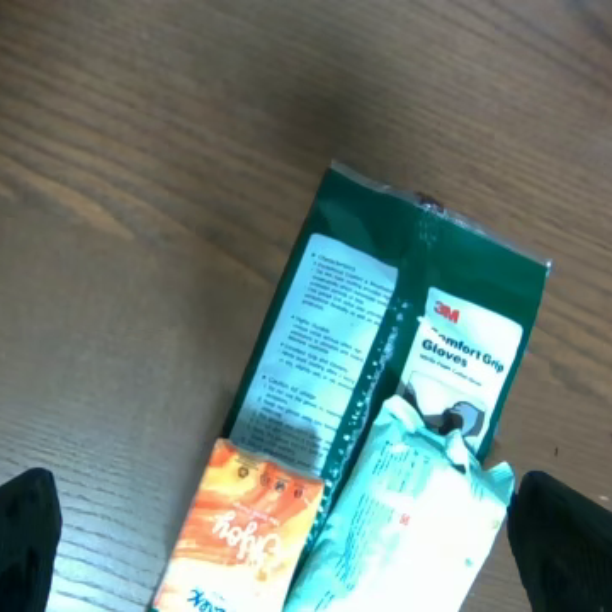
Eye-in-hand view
Operator: Suppose the orange tissue packet at [245, 532] is pushed on its right side, camera view. Does it slide toward the pale green wipes packet at [396, 560]?
Robot: no
Operator: To make space for a caption beside the orange tissue packet at [245, 532], away from the pale green wipes packet at [396, 560], should the image be padded on the left or right edge?
Robot: left
